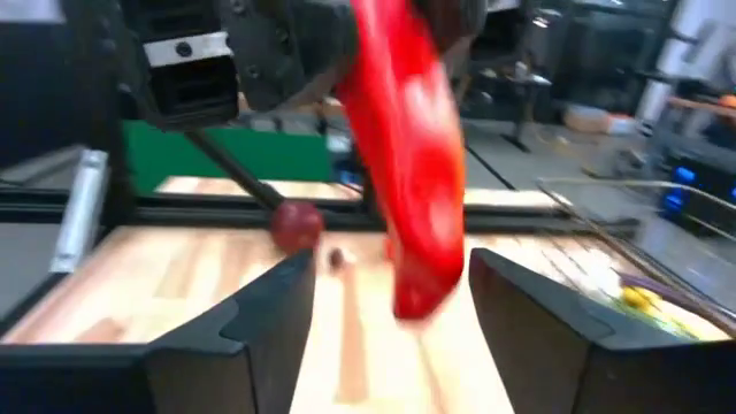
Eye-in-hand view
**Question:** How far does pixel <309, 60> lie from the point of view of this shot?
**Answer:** 11.9 cm.

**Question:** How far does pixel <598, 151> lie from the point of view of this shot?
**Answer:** 393.3 cm.

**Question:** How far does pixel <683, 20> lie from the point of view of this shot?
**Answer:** 338.9 cm.

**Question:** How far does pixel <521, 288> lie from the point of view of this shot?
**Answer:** 8.3 cm.

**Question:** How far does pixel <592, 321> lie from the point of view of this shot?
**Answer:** 6.6 cm.

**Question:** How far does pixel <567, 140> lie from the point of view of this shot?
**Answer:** 423.2 cm.

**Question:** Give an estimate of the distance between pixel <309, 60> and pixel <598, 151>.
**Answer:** 458.1 cm.

